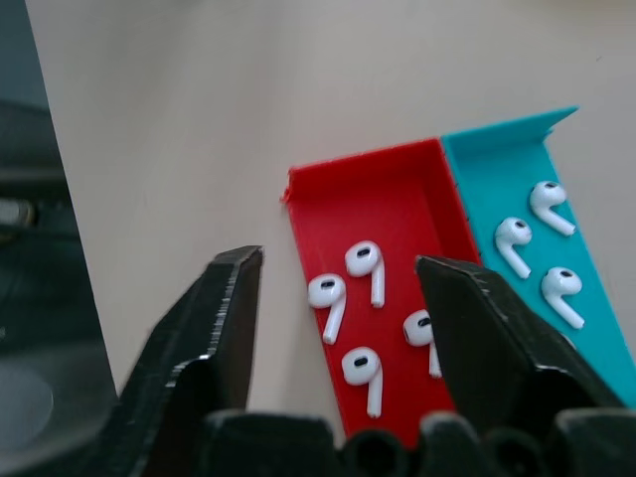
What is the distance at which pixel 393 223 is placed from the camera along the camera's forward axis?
0.650 ft

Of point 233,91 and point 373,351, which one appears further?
point 233,91

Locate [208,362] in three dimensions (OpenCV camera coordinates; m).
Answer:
(-0.016, 0.019, 0.060)

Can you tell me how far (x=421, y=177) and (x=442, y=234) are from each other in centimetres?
3.1

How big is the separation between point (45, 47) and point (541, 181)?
0.29 metres

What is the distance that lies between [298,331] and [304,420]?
0.434 feet

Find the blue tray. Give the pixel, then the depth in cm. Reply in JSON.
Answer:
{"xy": [501, 179], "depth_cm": 20.5}

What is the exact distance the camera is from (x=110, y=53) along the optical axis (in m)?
0.22

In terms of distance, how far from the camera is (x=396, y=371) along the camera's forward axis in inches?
7.09

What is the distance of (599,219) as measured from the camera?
0.20m

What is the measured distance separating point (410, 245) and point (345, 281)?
3.8cm

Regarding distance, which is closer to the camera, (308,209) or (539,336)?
(539,336)

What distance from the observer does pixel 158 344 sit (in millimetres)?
64

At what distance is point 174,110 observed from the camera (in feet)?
0.70

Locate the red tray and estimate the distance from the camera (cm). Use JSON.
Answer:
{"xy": [397, 198], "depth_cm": 20.1}

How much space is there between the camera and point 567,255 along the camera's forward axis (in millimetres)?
195

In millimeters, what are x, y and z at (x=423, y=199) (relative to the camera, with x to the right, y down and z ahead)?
(57, -20, 201)

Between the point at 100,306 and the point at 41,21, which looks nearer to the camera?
the point at 100,306

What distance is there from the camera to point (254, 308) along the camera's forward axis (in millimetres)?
99
